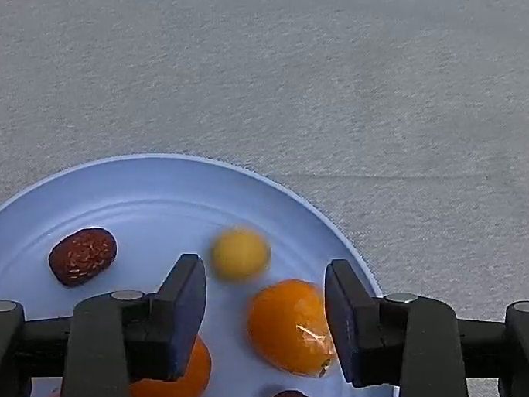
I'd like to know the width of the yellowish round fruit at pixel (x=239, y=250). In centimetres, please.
Around 2.6 cm across.
